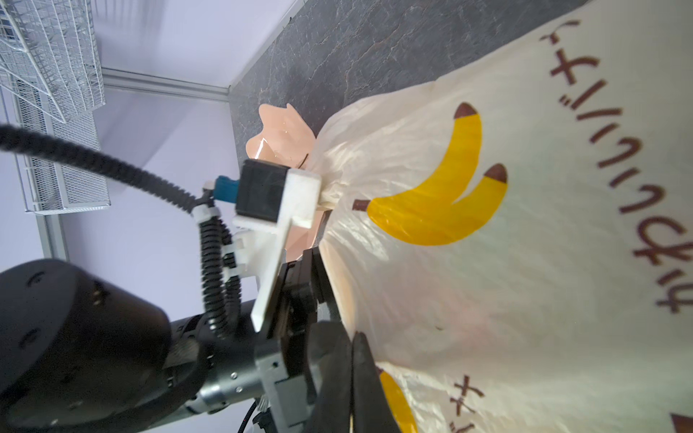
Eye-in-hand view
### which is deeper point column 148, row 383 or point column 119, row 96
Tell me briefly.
That's point column 119, row 96.

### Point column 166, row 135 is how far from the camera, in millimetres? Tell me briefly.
That's 651 millimeters.

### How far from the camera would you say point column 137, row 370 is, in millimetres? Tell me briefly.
Estimated at 116 millimeters.

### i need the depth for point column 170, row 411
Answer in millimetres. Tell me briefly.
Point column 170, row 411 sits about 130 millimeters away.

